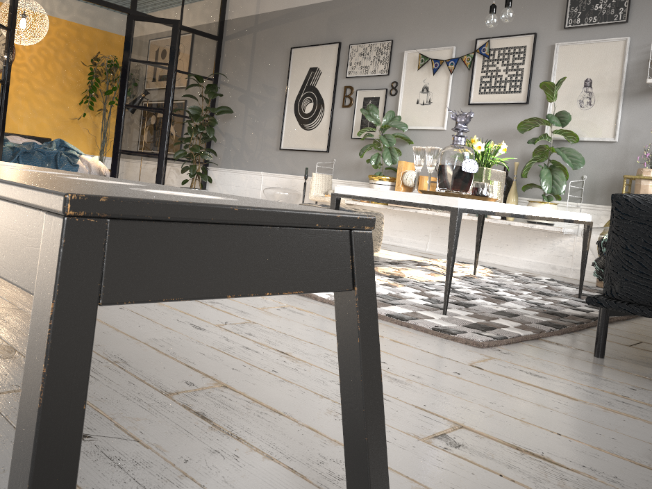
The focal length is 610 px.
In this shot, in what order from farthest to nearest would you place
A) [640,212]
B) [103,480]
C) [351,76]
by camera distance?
[351,76], [640,212], [103,480]

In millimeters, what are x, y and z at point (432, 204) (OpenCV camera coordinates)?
(455, -172, 2631)

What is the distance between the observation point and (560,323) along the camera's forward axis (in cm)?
269

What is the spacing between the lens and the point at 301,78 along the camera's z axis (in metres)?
7.10

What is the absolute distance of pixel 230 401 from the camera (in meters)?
1.37

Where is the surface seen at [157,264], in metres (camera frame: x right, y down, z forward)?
(-0.15, 0.02, 0.55)

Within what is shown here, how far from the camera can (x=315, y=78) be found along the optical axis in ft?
22.8

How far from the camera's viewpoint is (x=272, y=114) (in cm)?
749

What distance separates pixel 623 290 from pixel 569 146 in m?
3.16

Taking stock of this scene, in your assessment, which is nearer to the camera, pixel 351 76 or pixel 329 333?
pixel 329 333

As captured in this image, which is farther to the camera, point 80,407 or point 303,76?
point 303,76

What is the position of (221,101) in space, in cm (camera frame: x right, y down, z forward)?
(-142, -195, 822)

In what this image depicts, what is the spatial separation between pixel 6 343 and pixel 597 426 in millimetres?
1465

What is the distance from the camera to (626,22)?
4.62m

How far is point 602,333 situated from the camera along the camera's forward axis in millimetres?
2201

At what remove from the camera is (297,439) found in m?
1.21

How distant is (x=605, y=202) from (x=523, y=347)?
118 inches

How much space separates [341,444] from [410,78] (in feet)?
17.3

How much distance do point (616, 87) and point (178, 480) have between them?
185 inches

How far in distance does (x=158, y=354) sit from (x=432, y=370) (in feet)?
2.51

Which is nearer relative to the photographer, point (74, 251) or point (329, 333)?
point (74, 251)

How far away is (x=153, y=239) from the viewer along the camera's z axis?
55cm

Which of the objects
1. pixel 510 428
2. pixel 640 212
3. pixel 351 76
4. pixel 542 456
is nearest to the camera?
pixel 542 456
